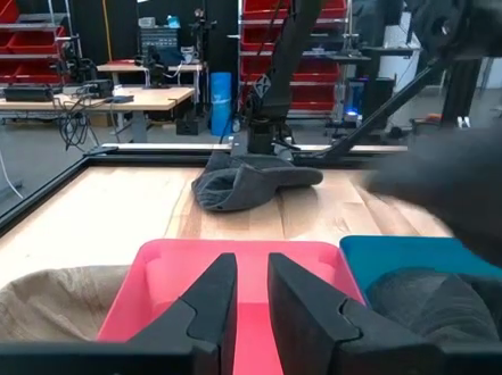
Looking down the gripper's axis, the fingertips are behind the red tray located at x=172, y=260 by 23.0 cm.
To center on the hat located at x=50, y=306, the arm must translate left.
In the photo, the red tray located at x=172, y=260 is found to the left of the gripper.
For the fingertips to be even with the hat located at x=50, y=306, the arm must advance 18.2 cm.
